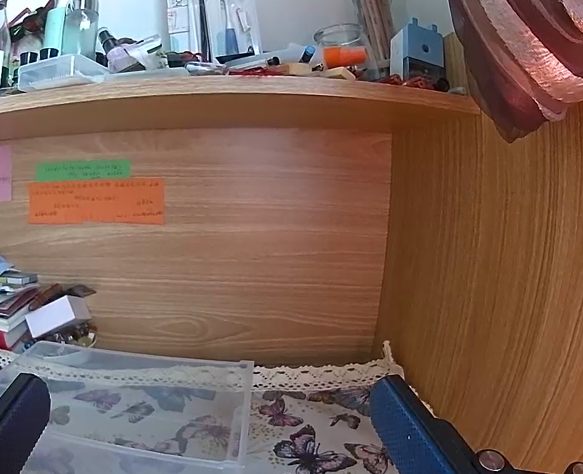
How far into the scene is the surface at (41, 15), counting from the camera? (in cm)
It's 36.3 centimetres away.
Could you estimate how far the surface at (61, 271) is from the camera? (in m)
Roughly 0.482 metres.
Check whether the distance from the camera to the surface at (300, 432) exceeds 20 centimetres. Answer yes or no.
Yes.
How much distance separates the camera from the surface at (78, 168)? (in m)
About 0.464 metres.
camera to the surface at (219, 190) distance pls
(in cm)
Roughly 50.6 centimetres from the viewpoint.
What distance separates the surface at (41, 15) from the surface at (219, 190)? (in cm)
I get 35.6 centimetres.
